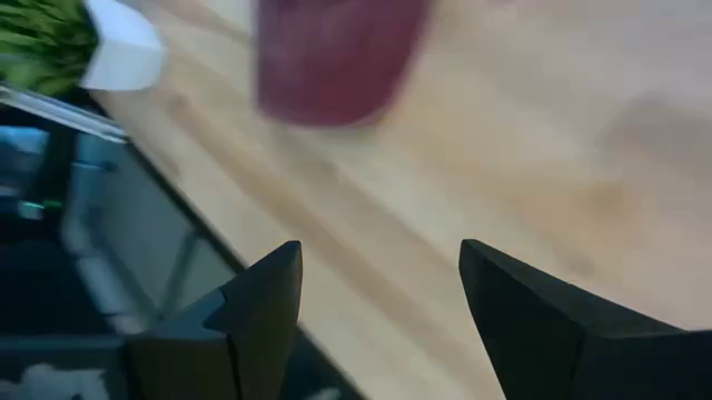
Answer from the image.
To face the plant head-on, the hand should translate 0.263 m left and 0.081 m up.
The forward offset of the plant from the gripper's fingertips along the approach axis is 0.228 m.
